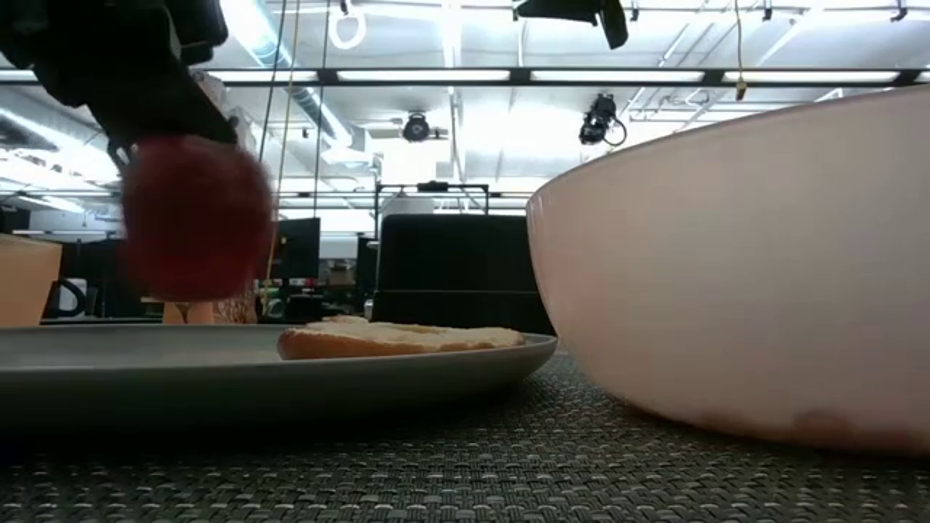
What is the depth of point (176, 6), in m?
0.290
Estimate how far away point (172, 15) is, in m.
0.292
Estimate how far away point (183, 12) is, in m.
0.295
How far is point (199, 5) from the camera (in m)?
0.298
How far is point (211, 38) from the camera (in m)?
0.318
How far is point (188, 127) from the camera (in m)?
0.250
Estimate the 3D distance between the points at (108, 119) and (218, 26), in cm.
10.2
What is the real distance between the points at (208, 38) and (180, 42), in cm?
1.7
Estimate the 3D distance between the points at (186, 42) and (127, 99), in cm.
9.5
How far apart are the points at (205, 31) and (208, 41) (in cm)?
0.6
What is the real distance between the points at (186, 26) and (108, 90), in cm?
9.1
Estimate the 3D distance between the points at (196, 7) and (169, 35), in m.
0.054
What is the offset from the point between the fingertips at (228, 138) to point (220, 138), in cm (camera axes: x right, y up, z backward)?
-0.2, -0.2, 0.6
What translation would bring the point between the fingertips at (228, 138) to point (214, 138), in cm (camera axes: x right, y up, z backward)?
-0.5, -0.1, 0.5
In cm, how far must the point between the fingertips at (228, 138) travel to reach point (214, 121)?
1.1
